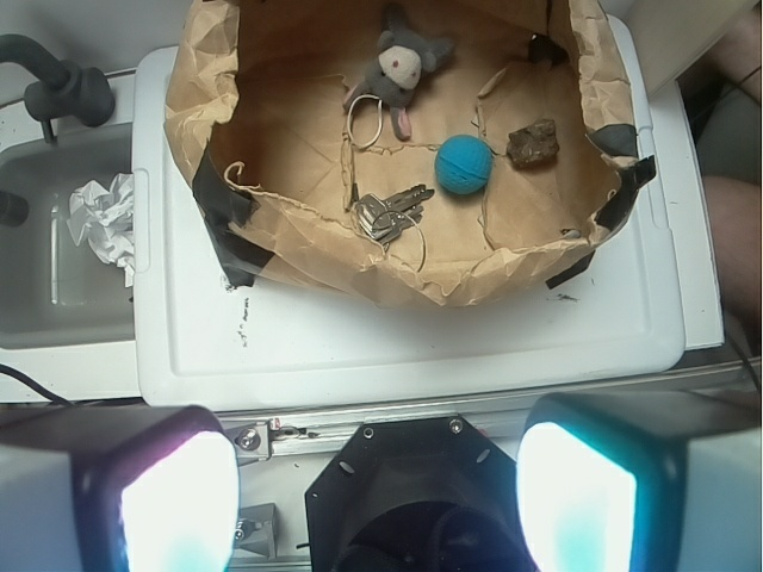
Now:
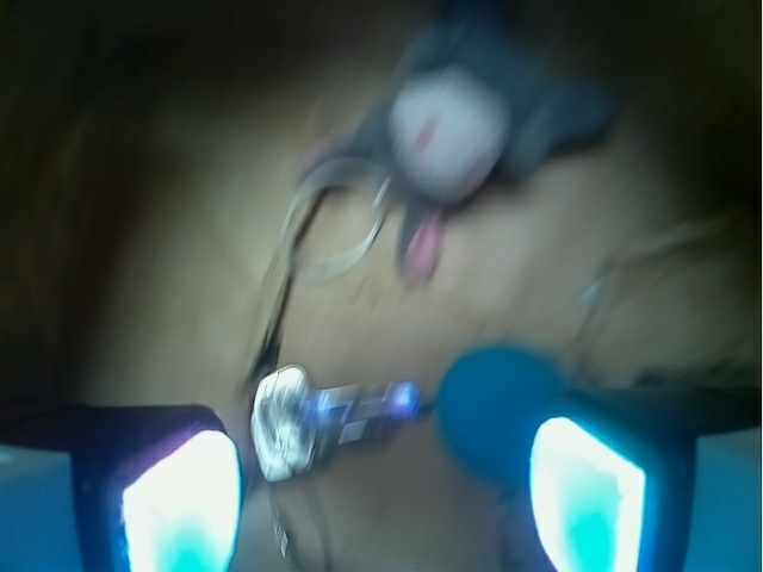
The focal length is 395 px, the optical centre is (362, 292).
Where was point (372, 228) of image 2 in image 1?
[379, 123]
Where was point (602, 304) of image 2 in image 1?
[482, 121]
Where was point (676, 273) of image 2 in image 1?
[505, 99]
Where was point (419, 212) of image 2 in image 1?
[396, 111]
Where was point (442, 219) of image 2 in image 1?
[406, 111]
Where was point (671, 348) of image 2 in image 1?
[516, 127]
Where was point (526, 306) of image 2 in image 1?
[453, 133]
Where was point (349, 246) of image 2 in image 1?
[372, 134]
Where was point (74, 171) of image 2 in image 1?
[230, 140]
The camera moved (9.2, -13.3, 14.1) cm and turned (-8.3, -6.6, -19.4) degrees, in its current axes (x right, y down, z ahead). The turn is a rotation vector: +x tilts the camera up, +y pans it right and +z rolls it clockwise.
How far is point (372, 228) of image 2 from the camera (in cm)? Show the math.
In image 1: (379, 123)
Lens distortion: small
Without the rotation = (379, 123) rotated by (8.3, 6.6, 19.4) degrees = (498, 72)
Shift in y = 72 - 228 = -156 px
Pixels from centre = 72 - 292 = -220 px
Depth = (focal length * move down - pixels from centre * move ahead) / shift = (395 * (-13.3) - (-220) * 14.1) / (-156) = (-5253.5 - (-3102)) / (-156) = -2151.5 / (-156) = 13.8 cm
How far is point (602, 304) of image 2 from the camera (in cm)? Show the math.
In image 1: (482, 121)
Lens distortion: small
Without the rotation = (482, 121) rotated by (8.3, 6.6, 19.4) degrees = (612, 104)
Shift in y = 104 - 304 = -200 px
Pixels from centre = 104 - 292 = -188 px
Depth = (focal length * move down - pixels from centre * move ahead) / shift = (395 * (-13.3) - (-188) * 14.1) / (-200) = (-5253.5 - (-2650.8)) / (-200) = -2602.7 / (-200) = 13.0 cm
